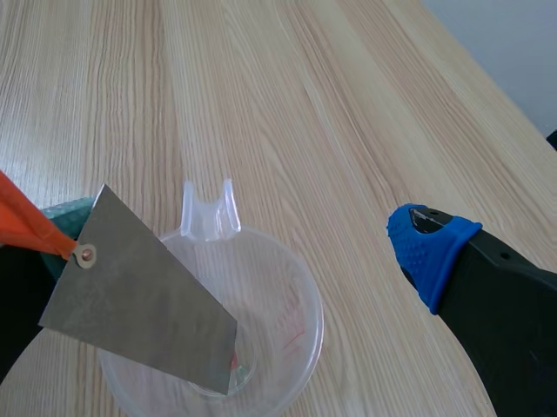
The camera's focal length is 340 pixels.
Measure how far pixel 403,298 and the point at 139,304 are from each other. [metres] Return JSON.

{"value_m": 0.215}

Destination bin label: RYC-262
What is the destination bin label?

The destination bin label is RYC-262.

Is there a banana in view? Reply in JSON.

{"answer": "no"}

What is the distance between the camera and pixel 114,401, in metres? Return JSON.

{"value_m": 0.204}

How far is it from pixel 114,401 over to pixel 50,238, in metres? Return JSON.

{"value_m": 0.182}

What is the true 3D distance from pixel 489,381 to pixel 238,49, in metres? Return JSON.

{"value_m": 0.416}

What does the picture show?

A robot gripper holds a flat metal scraper with an orange handle over a clear plastic measuring cup on a wood-grain table.

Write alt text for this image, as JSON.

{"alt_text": "A metal scraper with an orange handle above a clear plastic cup on a wood-grain table, with a blue-tipped gripper finger to the right."}

